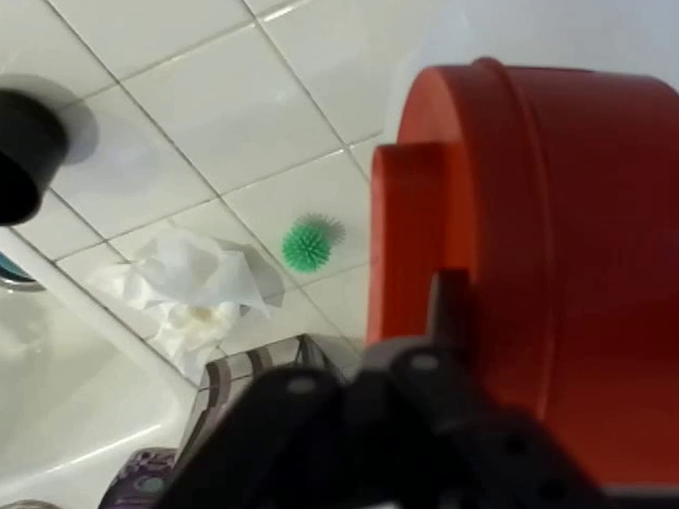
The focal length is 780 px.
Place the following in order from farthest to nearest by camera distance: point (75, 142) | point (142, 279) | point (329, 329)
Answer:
1. point (329, 329)
2. point (142, 279)
3. point (75, 142)

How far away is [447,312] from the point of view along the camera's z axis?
0.14 meters

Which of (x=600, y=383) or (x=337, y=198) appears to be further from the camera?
(x=337, y=198)

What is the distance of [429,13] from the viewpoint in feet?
1.61

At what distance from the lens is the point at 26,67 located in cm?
56.2

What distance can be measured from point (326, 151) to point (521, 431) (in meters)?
0.49

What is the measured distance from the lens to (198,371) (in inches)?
29.43

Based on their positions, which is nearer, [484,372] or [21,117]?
[484,372]

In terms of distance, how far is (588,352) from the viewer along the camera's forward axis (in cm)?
14.6

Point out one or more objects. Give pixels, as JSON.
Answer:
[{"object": "pitcher", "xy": [594, 11]}]

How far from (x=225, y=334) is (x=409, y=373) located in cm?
59.0

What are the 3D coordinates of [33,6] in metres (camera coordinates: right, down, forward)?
(-0.190, -0.158, 0.528)

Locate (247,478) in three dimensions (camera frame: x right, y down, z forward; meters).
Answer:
(-0.011, 0.027, 0.100)

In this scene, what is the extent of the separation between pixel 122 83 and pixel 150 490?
0.45 metres

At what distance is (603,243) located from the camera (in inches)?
5.84

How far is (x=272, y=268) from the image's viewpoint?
67.2 centimetres

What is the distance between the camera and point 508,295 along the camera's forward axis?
0.478 ft
